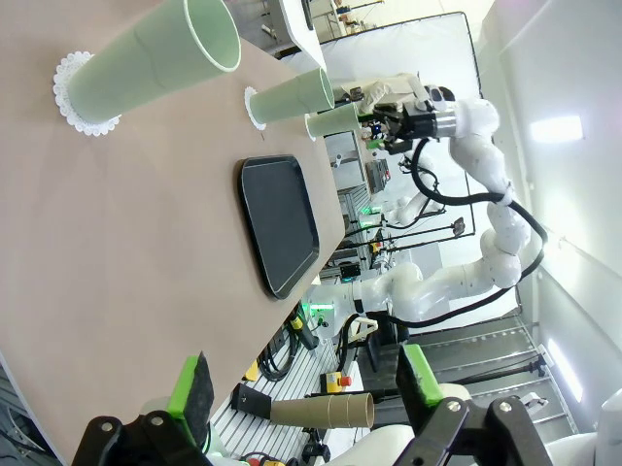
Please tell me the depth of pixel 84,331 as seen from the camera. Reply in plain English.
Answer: The estimated depth of pixel 84,331 from the camera is 25.4 cm.
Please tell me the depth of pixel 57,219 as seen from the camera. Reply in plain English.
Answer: The estimated depth of pixel 57,219 from the camera is 24.7 cm.
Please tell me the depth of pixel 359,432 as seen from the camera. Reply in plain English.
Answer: The estimated depth of pixel 359,432 from the camera is 128.8 cm.
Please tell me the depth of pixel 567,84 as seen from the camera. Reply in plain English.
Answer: The estimated depth of pixel 567,84 from the camera is 215.1 cm.
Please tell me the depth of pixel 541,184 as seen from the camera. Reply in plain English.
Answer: The estimated depth of pixel 541,184 from the camera is 319.6 cm.
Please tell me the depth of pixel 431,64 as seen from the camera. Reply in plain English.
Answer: The estimated depth of pixel 431,64 from the camera is 333.1 cm.
